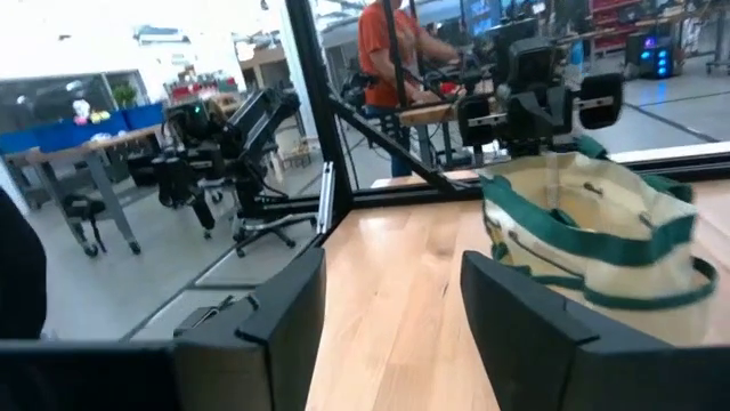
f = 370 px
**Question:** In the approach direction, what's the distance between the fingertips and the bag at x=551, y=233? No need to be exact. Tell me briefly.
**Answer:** About 15 centimeters, forward only.

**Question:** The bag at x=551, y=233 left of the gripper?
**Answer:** No

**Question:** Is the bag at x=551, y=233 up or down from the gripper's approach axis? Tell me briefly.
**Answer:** The gripper should go down.

